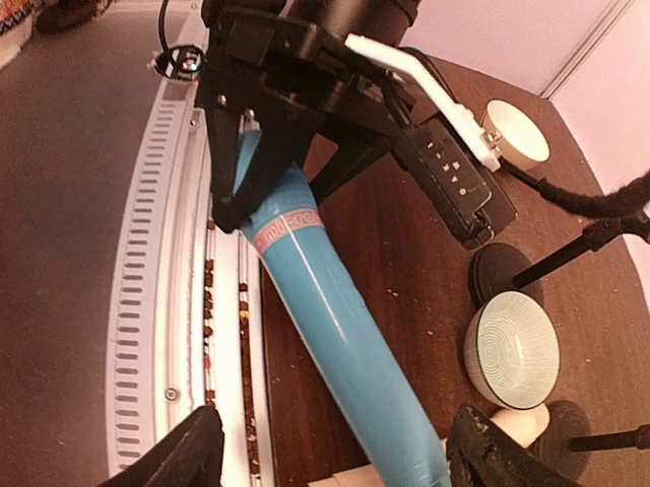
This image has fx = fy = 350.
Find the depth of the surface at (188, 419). 7.9 cm
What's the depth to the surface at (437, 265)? 35.2 cm
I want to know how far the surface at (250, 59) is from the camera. 11.6 cm
